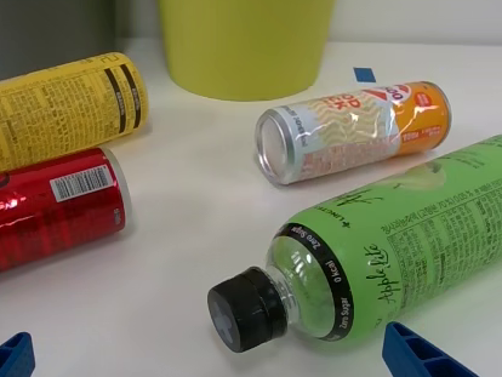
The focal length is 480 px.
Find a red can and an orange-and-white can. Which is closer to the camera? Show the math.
Red can: pixel (22, 215), depth: about 24.4 cm
Orange-and-white can: pixel (352, 130), depth: about 31.4 cm
Depths: 24.4 < 31.4
Closer: red can
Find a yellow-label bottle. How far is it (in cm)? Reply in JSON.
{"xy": [30, 119], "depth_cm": 32.2}
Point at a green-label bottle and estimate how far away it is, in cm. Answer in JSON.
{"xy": [386, 251], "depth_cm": 19.9}
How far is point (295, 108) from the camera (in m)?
0.31
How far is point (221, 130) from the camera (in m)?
0.40
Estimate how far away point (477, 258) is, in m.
0.22
